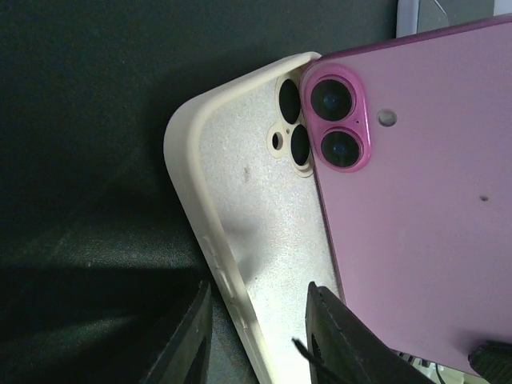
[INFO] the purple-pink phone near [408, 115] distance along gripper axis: 2.4cm.
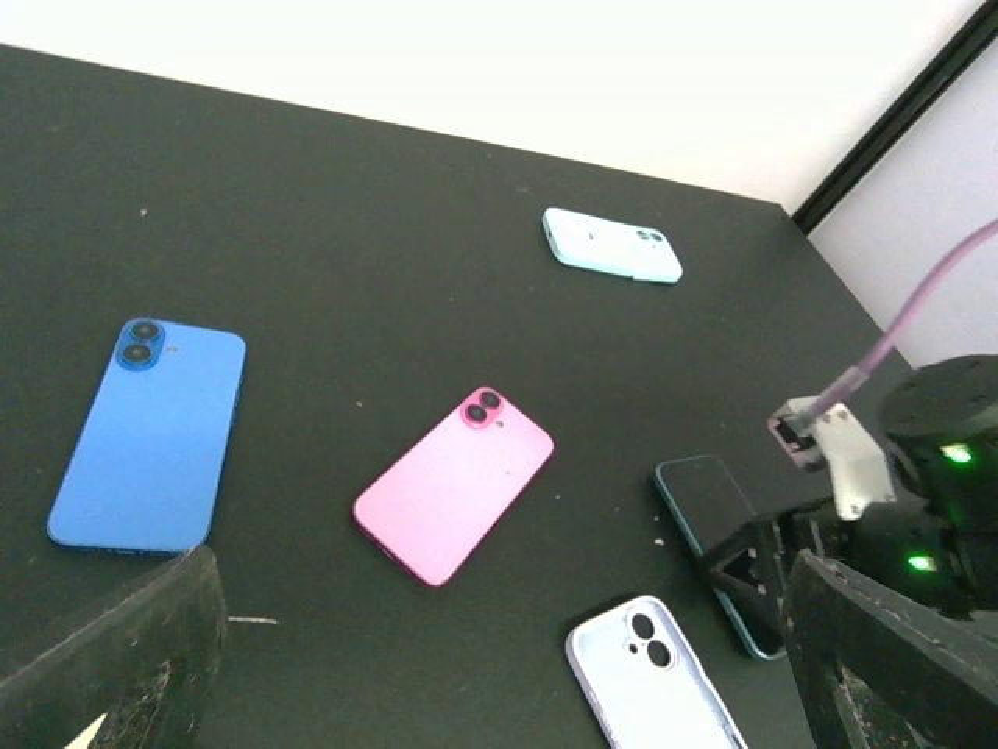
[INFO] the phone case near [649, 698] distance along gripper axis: 16.6cm.
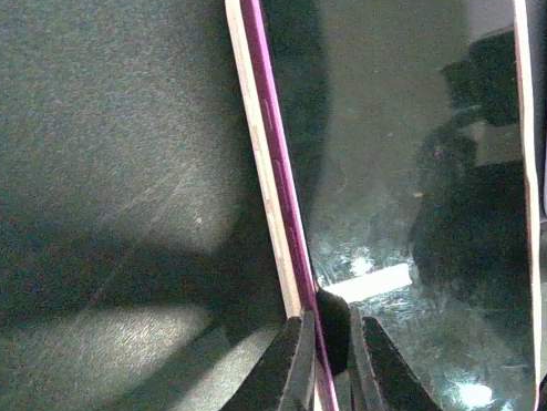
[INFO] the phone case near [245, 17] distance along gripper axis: 1.3cm.
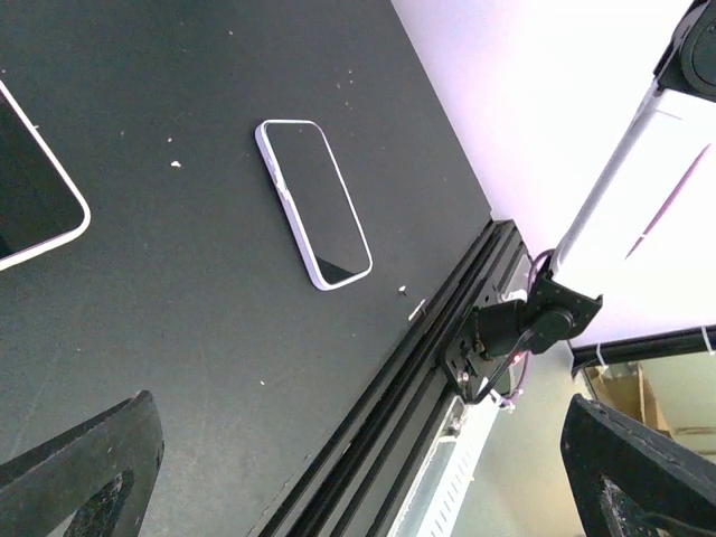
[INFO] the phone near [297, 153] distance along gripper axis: 31.3cm.
